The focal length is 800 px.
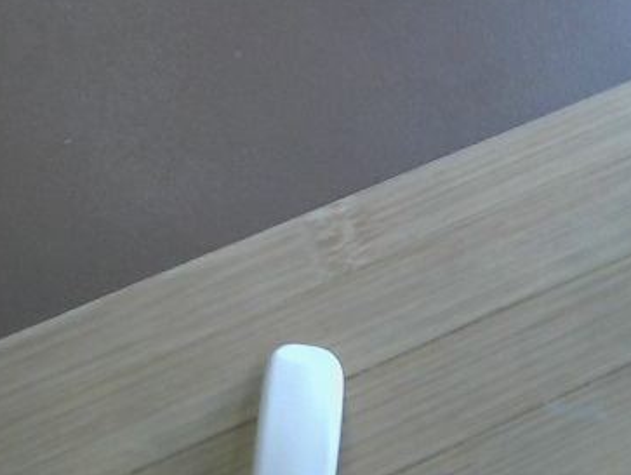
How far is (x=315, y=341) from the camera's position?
7.38 inches

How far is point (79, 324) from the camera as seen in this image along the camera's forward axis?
0.606ft

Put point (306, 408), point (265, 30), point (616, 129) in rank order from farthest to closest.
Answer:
point (265, 30)
point (616, 129)
point (306, 408)

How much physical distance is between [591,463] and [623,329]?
32mm

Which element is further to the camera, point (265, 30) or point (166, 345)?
point (265, 30)

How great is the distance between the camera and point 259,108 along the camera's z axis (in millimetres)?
231

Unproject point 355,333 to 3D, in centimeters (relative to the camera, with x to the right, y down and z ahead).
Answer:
(0.9, 2.2, 18.9)

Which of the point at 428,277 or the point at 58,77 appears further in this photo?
the point at 58,77

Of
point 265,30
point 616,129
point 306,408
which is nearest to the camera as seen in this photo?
point 306,408

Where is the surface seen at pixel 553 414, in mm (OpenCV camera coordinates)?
(52, 39, 185)

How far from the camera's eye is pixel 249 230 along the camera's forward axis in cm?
21.6

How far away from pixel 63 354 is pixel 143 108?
80mm

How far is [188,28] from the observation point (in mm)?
241

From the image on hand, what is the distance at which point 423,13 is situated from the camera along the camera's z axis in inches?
9.78

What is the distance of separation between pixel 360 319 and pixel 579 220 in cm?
6.0

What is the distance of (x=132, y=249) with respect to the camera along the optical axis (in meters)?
0.211

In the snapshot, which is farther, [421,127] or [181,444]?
[421,127]

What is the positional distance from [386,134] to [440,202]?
0.035 m

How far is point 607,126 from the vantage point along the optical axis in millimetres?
216

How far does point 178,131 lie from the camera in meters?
0.227

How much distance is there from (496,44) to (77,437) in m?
0.163

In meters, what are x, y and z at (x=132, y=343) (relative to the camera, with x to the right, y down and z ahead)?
(-0.042, 0.025, 0.184)

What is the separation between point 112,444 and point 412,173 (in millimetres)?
99
